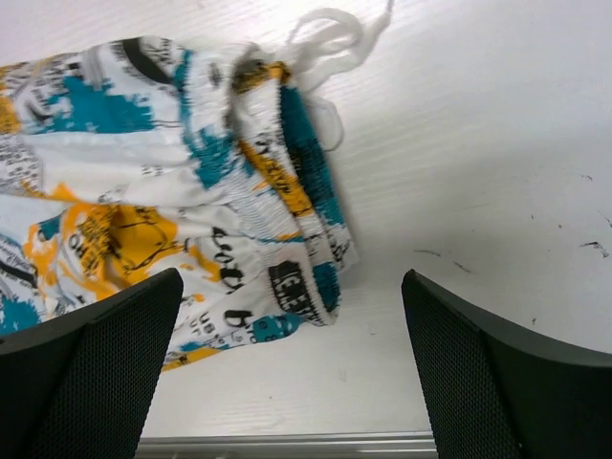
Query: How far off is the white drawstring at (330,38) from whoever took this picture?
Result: 18.9cm, roughly.
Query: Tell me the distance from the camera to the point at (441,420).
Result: It's roughly 10.6cm from the lens.
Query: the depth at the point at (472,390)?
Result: Somewhere near 8.6cm.
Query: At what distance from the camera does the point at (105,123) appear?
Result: The camera is 19.8cm from the point at (105,123).
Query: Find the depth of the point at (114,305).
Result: Roughly 10.1cm.
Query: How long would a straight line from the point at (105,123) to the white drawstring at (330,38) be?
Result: I'd say 12.7cm.
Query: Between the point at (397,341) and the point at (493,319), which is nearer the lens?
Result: The point at (493,319) sits closer.
